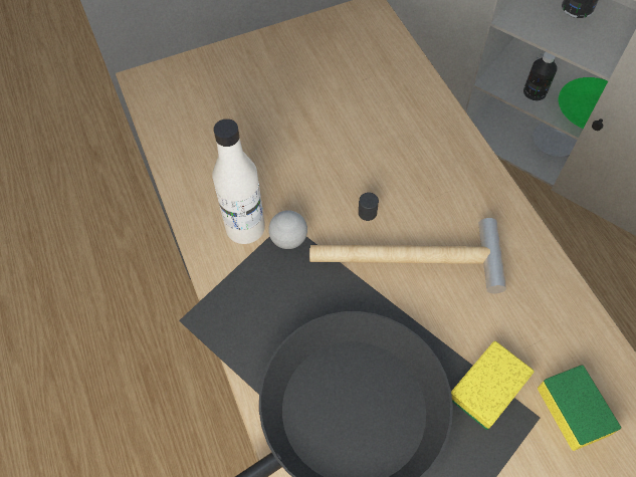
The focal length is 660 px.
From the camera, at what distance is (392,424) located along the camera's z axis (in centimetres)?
84.3

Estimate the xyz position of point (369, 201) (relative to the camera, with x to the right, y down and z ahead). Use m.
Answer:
(0.076, -0.055, 0.979)

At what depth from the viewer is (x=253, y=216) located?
0.93m

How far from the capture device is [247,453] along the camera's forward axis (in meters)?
1.62

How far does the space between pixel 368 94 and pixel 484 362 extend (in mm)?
506

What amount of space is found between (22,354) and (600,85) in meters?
1.76

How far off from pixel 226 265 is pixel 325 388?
0.23 metres

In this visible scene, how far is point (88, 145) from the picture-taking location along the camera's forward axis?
210.5cm

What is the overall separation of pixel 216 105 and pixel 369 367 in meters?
0.52

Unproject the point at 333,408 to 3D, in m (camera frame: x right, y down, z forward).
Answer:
(0.019, 0.220, 0.854)

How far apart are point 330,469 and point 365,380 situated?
124mm

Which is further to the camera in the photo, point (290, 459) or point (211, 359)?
point (211, 359)

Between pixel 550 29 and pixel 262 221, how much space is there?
3.652 feet

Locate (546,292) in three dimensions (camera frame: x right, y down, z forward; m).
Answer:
(0.324, 0.077, 0.942)

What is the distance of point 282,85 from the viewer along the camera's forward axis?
114.4 cm

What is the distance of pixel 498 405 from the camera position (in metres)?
0.83

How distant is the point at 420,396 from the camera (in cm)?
86.1

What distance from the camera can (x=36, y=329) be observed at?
1.78 m

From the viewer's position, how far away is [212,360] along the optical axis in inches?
68.44
